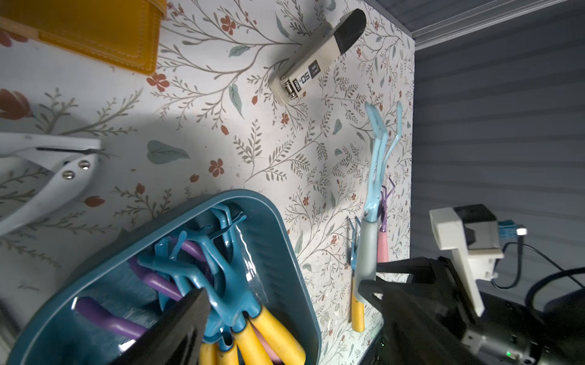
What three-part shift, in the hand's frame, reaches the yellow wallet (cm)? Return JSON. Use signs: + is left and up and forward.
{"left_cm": 11.5, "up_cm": 11.0, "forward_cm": 9.1}
